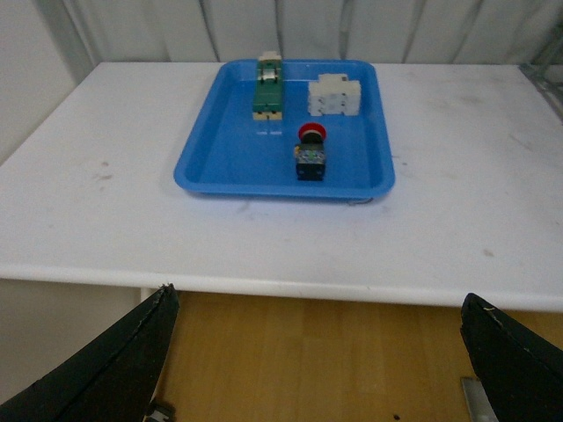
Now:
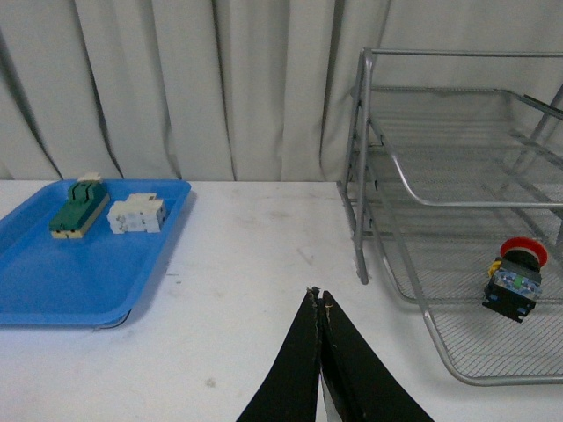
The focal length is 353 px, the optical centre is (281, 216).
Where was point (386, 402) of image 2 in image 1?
on the gripper
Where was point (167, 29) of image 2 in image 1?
out of view
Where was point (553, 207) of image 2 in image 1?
out of view
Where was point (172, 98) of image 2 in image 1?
out of view
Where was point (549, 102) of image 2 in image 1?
out of view
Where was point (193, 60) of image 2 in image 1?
out of view
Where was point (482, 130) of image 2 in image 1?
out of view
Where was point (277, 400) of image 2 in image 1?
on the gripper
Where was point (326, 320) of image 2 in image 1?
on the gripper
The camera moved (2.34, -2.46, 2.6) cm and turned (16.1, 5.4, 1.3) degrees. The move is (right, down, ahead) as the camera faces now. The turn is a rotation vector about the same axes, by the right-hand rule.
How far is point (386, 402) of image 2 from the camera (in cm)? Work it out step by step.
In image 1: it moves with the camera, so can't triangulate
Depth by eye ≈ 6.2 cm
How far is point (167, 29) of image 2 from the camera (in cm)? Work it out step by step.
In image 1: out of view, so can't triangulate
Depth by eye ≈ 53.0 cm
